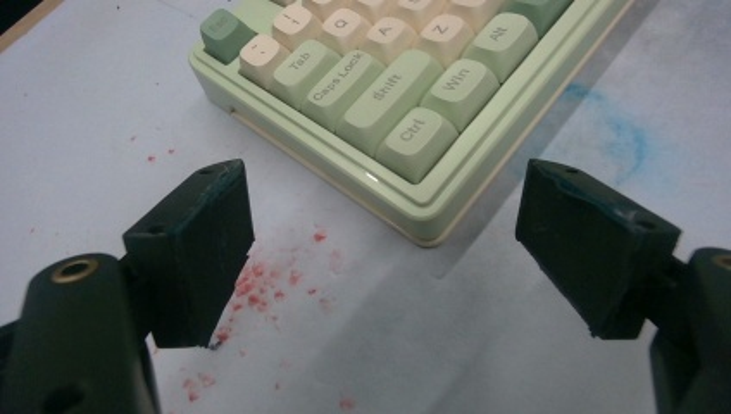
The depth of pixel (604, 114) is 13.4 cm.
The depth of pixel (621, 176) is 12.3 cm.
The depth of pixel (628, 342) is 10.3 cm.
